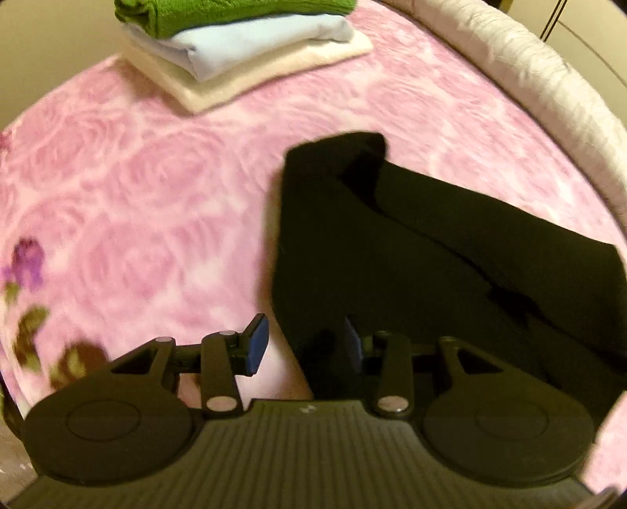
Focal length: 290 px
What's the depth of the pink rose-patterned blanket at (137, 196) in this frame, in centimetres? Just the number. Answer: 21.5
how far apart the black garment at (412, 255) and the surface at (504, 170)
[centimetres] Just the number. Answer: 21.7
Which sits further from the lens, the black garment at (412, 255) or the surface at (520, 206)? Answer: surface at (520, 206)
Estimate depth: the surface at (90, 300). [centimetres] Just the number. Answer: 17.4
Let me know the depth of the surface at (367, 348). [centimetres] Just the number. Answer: 9.9
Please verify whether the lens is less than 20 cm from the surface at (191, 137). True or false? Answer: false
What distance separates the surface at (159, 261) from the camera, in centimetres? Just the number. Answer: 19.6
